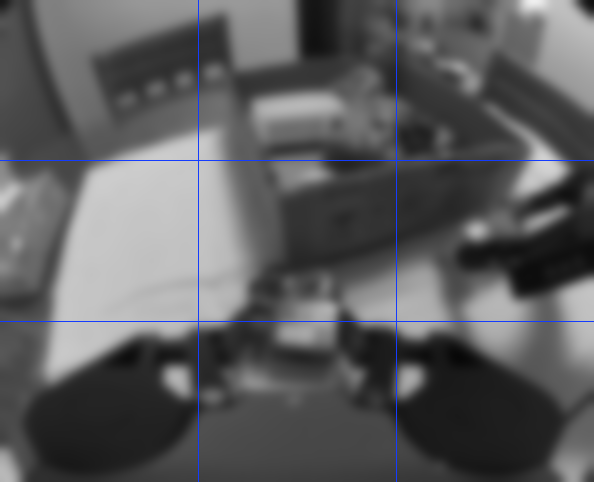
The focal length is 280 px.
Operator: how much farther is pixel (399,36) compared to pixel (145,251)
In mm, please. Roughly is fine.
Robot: 2383
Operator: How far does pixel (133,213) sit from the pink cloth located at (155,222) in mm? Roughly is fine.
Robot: 35
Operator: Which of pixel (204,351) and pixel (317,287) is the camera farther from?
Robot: pixel (317,287)
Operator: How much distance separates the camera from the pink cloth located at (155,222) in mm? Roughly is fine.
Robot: 224
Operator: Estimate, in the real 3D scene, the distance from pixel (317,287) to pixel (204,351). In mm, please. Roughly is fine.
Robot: 74
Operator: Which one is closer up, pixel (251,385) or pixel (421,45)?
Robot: pixel (251,385)
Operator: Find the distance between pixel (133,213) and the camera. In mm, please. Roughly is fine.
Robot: 233
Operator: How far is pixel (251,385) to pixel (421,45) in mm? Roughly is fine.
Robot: 3856
